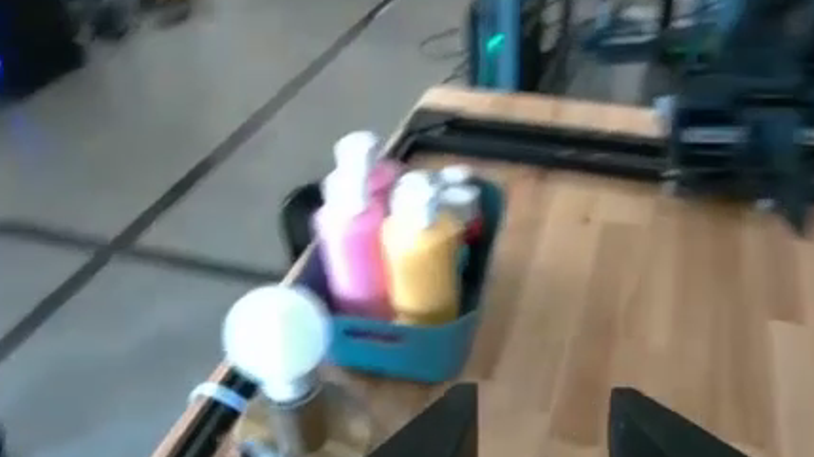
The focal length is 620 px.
If a printed copy of the photo were rotated by 180 degrees once, where would the cap located at (276, 323) be, right or left?
(a) left
(b) right
=> (b) right
Sliding a ruler held flat across the picture from its top edge downward, which of the bottle located at (348, 220) or the cap located at (276, 323) does the ruler reach first?
(a) the cap
(b) the bottle
=> (b) the bottle
